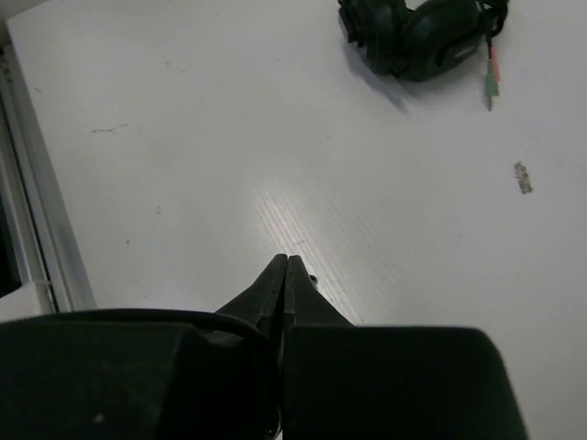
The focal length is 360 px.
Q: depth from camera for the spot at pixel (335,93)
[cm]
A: About 37.6 cm
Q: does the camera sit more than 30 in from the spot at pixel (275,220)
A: No
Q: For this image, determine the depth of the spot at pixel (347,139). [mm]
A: About 352 mm
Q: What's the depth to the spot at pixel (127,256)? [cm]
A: About 33.0 cm
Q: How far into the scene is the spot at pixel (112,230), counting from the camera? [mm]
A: About 342 mm
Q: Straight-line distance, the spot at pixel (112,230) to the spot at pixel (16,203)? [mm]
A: About 118 mm
